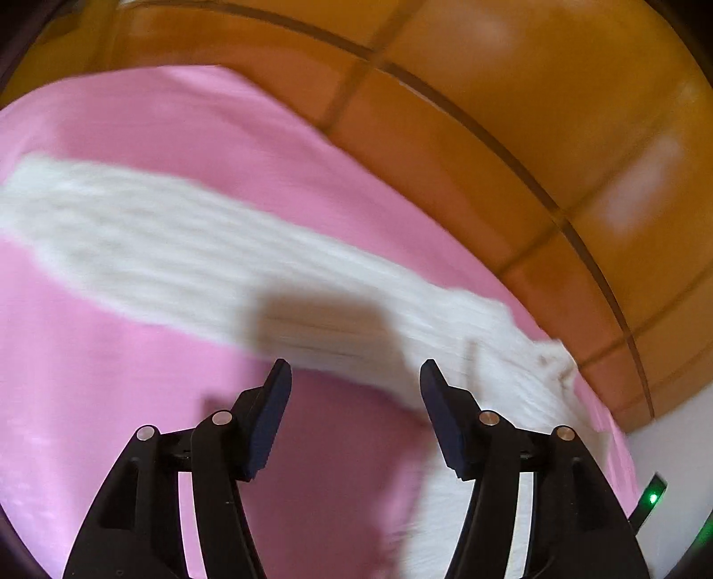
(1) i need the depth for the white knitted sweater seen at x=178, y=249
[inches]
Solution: approx. 5.7 inches
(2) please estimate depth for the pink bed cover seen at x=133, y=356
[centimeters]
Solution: approx. 10.2 centimeters
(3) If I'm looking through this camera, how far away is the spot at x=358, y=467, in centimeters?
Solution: approx. 13.4 centimeters
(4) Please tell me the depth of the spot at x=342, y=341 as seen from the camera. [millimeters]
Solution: approx. 177 millimeters
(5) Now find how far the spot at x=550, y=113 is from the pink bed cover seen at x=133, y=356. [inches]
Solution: approx. 20.2 inches
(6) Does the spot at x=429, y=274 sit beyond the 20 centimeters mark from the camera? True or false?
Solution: true
